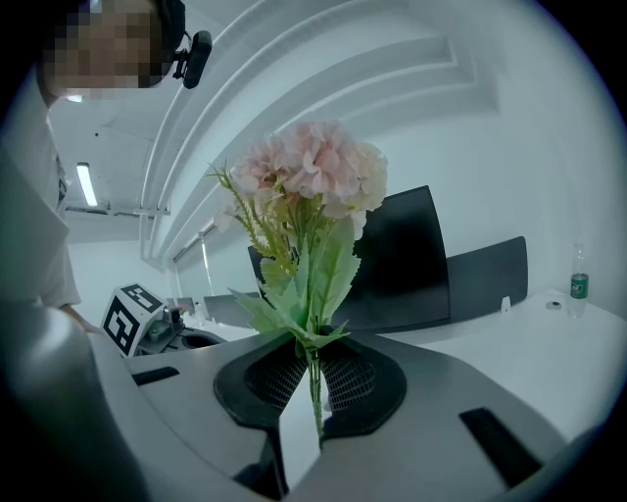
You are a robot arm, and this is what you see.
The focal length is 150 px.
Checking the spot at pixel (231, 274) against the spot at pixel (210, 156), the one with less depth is the spot at pixel (210, 156).
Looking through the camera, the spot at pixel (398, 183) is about 493 millimetres away.
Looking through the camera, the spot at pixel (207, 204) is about 1185 millimetres away.
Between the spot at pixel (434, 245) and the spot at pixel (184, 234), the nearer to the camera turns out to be the spot at pixel (434, 245).
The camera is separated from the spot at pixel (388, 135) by 485 millimetres.
